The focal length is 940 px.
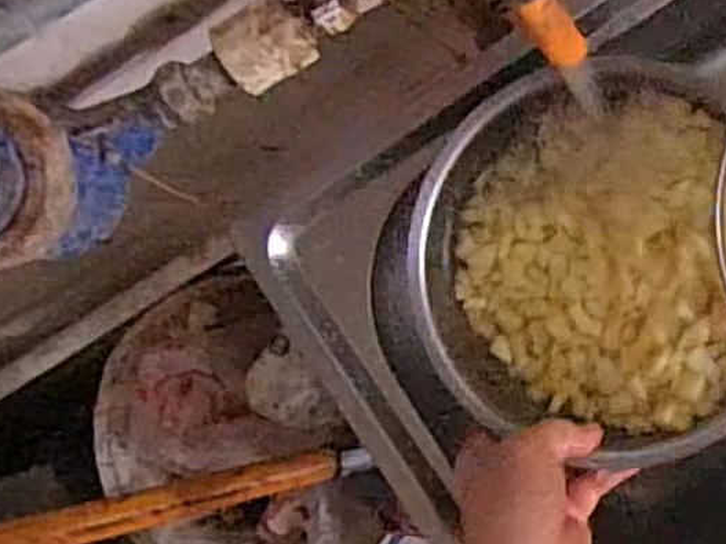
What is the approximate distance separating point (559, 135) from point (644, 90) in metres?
0.055

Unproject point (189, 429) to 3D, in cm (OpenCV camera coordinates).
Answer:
(-14.6, 14.5, 94.7)

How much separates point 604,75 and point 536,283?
0.126 meters

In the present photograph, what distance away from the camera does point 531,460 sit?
482 millimetres

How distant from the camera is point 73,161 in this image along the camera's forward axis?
1.683 ft

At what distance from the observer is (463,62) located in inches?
28.66

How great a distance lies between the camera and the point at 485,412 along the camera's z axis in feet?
1.720

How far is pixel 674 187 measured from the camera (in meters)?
0.504

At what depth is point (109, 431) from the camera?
97.3 centimetres

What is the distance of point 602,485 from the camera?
50.9cm

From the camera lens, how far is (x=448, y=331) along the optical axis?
1.847 feet

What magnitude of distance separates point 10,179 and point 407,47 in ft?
1.110

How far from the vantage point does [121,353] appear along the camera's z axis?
0.970 meters

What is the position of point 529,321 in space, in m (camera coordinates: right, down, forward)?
(0.100, 0.029, 0.554)

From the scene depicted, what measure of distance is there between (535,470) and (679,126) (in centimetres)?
20.4

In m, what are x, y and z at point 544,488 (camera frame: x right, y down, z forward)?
(0.094, 0.111, 0.474)
